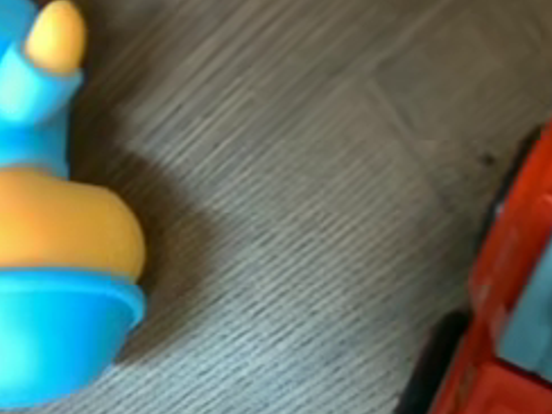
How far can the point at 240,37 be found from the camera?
182 mm

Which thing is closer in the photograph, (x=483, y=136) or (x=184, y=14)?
(x=483, y=136)

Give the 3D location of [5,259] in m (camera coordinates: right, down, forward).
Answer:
(-0.053, 0.011, 0.156)

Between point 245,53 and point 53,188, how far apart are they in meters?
0.054

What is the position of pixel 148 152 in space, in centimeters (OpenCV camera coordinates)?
(-3.1, -1.3, 19.2)

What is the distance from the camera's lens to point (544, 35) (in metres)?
0.157

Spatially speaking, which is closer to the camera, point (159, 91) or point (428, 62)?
point (428, 62)

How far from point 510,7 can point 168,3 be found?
82 millimetres

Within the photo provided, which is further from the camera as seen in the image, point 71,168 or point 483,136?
point 71,168

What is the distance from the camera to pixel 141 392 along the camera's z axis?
0.639 feet

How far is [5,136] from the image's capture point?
0.561ft

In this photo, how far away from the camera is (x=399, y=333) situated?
0.558 ft

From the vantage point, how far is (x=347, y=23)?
0.173 meters

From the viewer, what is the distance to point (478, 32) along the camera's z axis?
16.2cm

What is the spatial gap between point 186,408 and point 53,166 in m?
0.067

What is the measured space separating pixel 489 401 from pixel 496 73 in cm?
8.8

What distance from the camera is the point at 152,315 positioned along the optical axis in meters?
0.193

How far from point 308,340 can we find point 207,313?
0.089ft

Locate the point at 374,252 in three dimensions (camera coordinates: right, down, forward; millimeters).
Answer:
(23, 11, 172)

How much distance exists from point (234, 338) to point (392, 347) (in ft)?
0.132

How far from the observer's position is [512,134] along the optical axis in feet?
0.525
